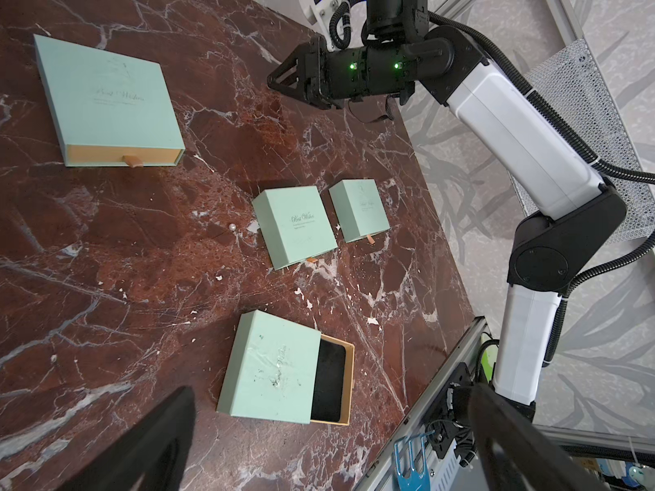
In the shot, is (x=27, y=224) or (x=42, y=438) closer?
(x=42, y=438)

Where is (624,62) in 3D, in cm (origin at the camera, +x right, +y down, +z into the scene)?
(56.8, -32.8, 51.5)

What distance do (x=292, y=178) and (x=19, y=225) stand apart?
11.46 inches

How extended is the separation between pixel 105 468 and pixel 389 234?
537 mm

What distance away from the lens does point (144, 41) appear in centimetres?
32.5

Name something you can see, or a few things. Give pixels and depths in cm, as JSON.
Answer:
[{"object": "pearl earring", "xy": [233, 228], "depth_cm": 33.6}, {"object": "marble table", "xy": [68, 277], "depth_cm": 22.6}, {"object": "closed box", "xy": [293, 227], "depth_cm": 35.2}]

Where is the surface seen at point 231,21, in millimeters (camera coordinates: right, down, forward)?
(-148, -324, 427)

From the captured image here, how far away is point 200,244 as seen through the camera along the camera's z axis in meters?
0.304

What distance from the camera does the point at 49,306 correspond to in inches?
8.47

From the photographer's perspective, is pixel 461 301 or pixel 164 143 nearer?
pixel 164 143

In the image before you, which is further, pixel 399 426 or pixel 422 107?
pixel 422 107

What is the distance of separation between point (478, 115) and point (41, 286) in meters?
0.439

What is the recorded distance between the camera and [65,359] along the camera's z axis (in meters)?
0.213

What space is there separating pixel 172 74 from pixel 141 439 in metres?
0.385

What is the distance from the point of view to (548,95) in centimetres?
58.6

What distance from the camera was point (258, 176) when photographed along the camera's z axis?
0.381m

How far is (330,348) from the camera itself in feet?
1.167

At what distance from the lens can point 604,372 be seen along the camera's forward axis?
616 millimetres
